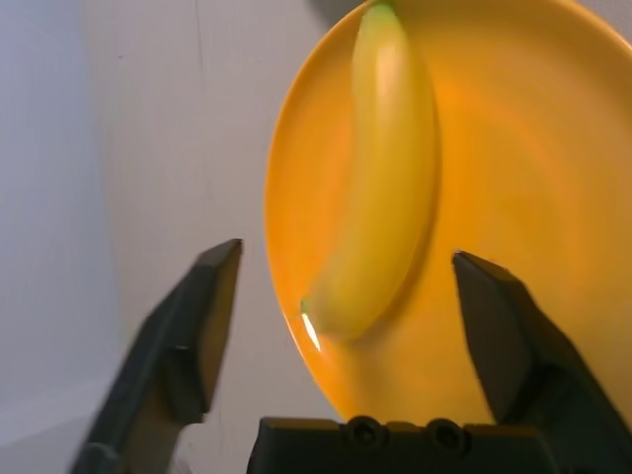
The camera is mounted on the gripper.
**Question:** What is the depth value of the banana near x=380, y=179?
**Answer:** The depth is 0.148 meters.

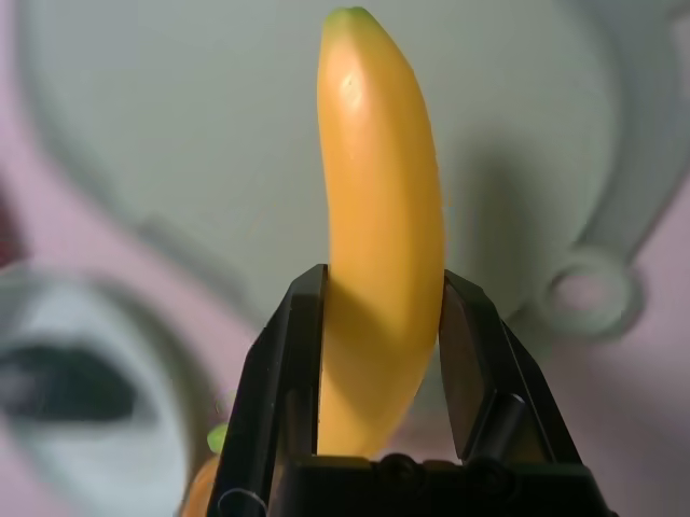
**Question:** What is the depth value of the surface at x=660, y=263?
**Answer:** The depth is 0.146 meters.

